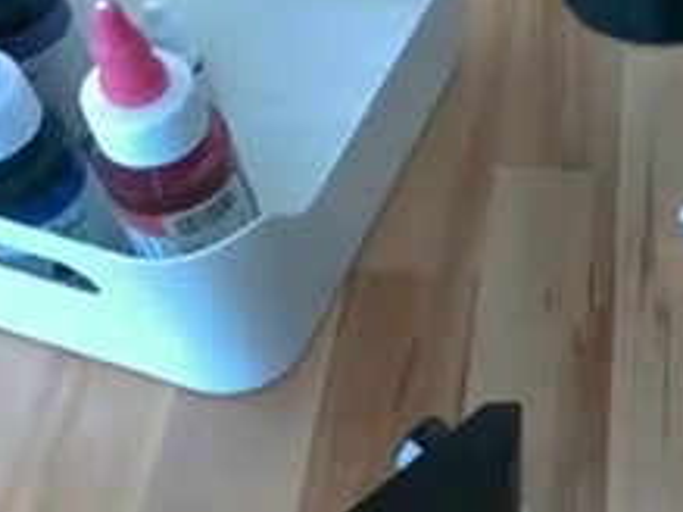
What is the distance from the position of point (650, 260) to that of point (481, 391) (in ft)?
0.25

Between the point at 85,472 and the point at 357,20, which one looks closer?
the point at 85,472

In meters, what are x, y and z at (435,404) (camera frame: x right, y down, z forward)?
(0.030, 0.047, 0.318)

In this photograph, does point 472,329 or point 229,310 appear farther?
point 472,329

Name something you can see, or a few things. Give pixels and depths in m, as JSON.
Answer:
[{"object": "white tray", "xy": [297, 120], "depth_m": 0.393}]

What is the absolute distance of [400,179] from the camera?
374 millimetres

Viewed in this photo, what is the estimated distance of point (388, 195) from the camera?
36.4 cm

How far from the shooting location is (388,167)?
13.86 inches

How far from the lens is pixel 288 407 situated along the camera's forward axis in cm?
32.5

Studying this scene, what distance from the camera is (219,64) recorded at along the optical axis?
16.31 inches

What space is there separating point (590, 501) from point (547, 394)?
0.04 metres

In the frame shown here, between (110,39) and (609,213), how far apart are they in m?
0.18

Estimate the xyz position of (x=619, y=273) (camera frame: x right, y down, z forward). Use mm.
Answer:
(95, 6, 337)

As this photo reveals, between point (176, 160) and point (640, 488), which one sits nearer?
point (176, 160)

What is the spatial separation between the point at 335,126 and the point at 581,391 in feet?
0.46

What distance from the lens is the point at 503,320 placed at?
333 millimetres

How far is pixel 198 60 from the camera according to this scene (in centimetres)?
41.2

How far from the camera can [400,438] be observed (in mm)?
313
